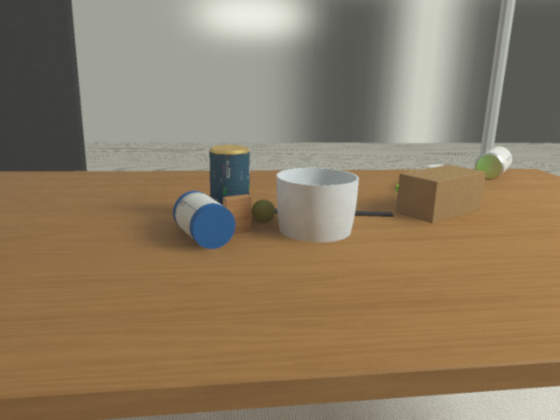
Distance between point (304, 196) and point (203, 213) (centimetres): 14.9
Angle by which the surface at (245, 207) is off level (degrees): 90
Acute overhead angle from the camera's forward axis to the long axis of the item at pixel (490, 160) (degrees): 32
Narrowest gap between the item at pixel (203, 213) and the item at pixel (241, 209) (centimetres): 0.6
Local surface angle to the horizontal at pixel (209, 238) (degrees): 90
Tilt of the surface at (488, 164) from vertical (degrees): 0
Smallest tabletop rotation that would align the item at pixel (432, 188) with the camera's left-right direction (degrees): 38
